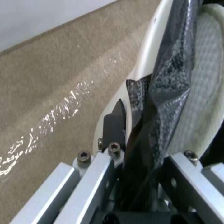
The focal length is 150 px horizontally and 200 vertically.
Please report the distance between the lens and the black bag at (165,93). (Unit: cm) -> It's roughly 9.0 cm from the lens.
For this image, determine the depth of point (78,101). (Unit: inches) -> Somewhere near 18.4 in.
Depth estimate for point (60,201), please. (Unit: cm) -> Roughly 7.2 cm from the viewpoint.
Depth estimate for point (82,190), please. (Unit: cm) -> 7.1 cm.
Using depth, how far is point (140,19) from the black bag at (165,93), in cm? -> roughly 80.1 cm
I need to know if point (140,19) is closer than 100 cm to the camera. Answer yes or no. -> yes
